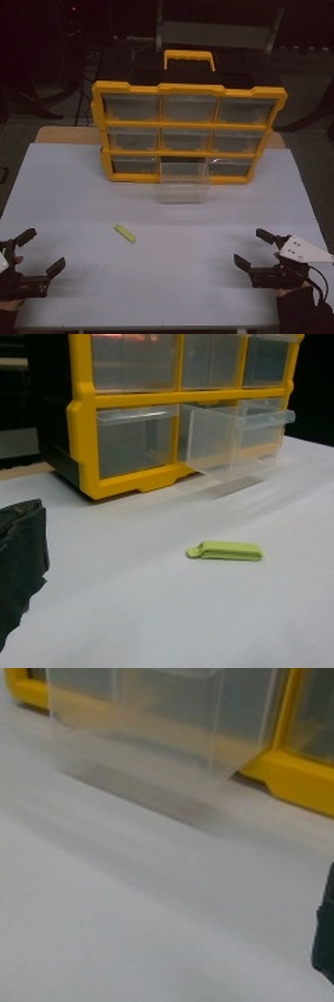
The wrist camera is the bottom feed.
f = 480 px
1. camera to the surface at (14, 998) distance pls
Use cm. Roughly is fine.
17 cm
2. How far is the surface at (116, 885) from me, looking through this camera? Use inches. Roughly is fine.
9 in
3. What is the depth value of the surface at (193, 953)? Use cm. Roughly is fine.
20 cm
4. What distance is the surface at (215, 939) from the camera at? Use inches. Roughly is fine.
8 in
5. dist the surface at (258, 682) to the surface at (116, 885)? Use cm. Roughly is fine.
13 cm
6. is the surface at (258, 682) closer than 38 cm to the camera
yes
